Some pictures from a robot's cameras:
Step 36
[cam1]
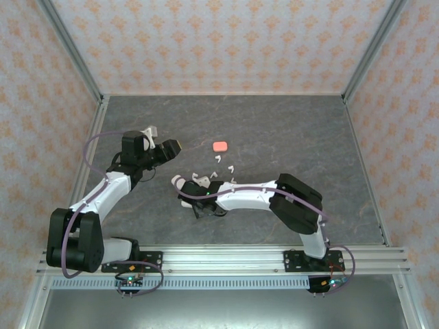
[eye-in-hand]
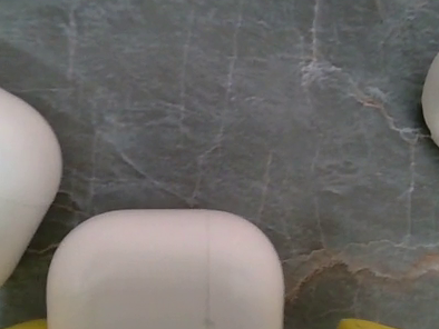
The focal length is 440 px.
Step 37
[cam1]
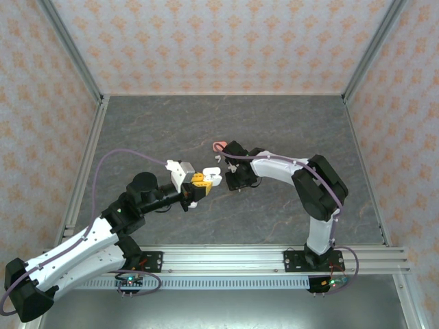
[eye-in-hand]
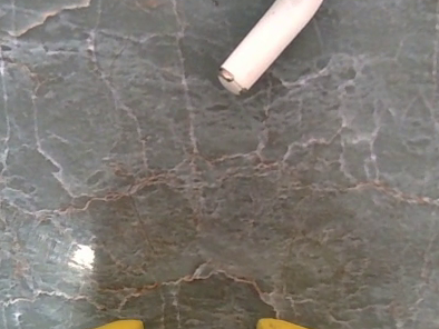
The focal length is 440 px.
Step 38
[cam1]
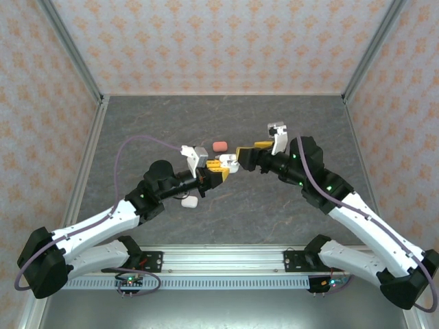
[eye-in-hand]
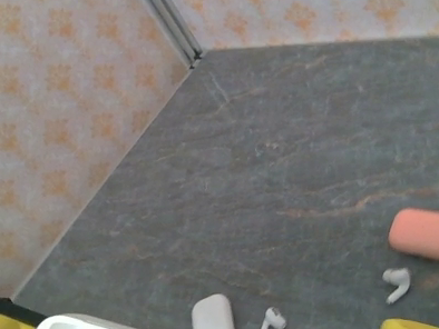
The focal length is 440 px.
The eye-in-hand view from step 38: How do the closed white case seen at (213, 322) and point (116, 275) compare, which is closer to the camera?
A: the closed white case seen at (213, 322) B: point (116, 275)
A
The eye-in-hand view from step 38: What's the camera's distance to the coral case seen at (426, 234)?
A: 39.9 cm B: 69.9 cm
A
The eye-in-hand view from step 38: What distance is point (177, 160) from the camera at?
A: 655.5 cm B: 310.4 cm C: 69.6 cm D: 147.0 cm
C
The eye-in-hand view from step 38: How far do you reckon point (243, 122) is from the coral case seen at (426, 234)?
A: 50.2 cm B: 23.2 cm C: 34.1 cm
C
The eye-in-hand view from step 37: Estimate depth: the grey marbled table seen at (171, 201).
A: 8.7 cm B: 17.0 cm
A
